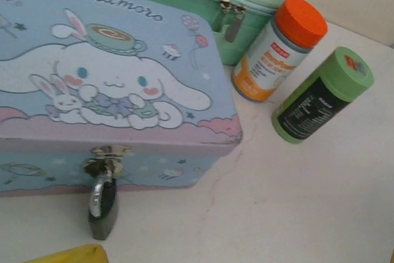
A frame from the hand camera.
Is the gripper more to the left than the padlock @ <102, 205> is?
No.
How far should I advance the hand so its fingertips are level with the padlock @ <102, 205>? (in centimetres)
8.9cm.
